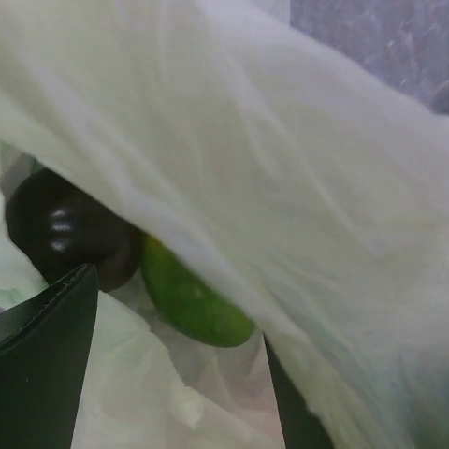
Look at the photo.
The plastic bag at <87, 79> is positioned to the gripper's left.
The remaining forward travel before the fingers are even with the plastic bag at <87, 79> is 11.6 cm.
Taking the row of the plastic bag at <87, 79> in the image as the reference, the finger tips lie below it.
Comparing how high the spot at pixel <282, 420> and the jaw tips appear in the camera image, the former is lower.
